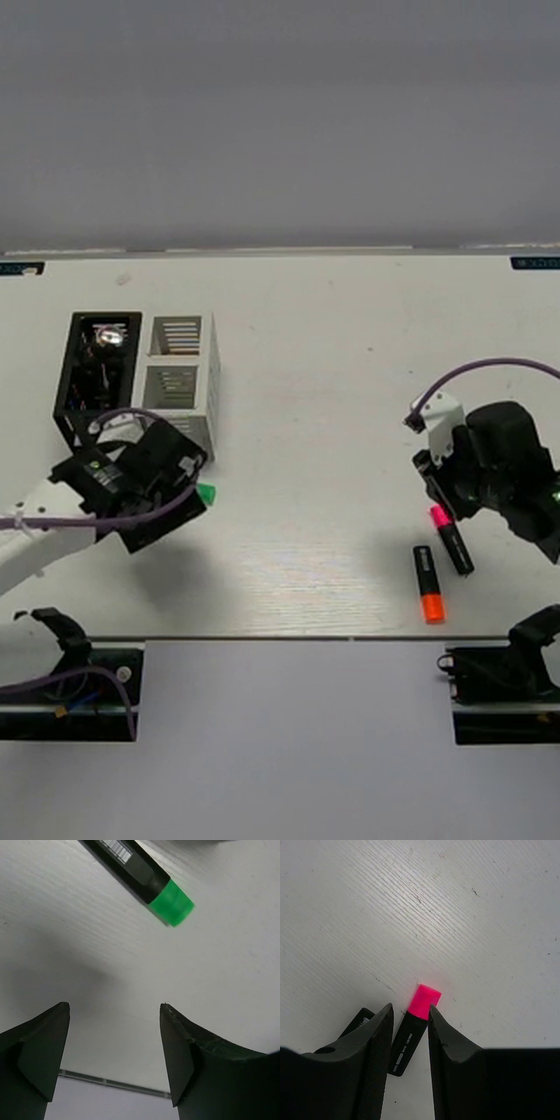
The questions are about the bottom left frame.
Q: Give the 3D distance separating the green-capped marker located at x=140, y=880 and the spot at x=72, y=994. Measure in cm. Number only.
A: 11.8
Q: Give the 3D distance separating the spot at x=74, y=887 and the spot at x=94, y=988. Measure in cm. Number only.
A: 9.2
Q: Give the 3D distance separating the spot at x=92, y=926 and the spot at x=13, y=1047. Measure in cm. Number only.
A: 13.9
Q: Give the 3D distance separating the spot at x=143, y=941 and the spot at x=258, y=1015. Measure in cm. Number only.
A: 18.7
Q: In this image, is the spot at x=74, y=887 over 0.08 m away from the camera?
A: Yes.
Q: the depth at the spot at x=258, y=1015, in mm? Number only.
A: 297
